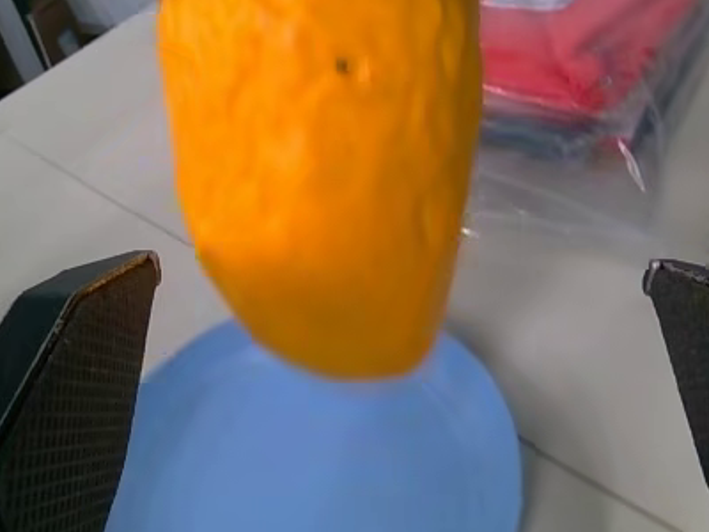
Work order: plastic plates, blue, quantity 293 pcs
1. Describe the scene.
A large orange, fruit-like object is close to the camera, between two dark gripper fingers. Below it is a round blue plate on a pale tiled surface. Something red and dark is wrapped in clear plastic in the background.
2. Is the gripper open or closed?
The gripper is open, with its fingers wide apart.
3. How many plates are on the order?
The order lists 293 pcs.
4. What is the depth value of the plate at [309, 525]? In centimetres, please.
30.3 centimetres.
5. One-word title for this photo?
Gripper
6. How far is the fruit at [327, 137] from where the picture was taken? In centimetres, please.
9.2 centimetres.
